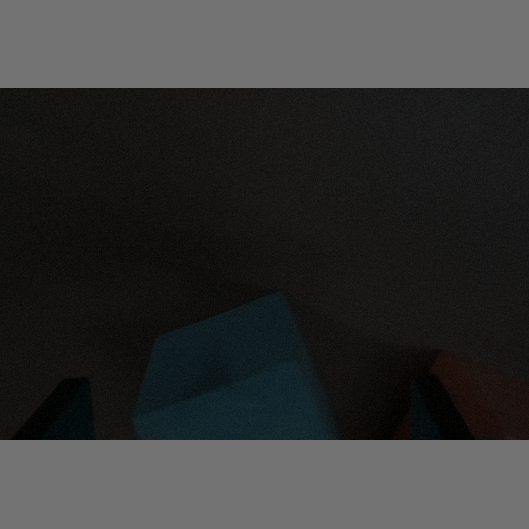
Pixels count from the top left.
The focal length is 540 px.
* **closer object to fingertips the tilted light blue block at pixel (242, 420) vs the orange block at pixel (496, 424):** The tilted light blue block.
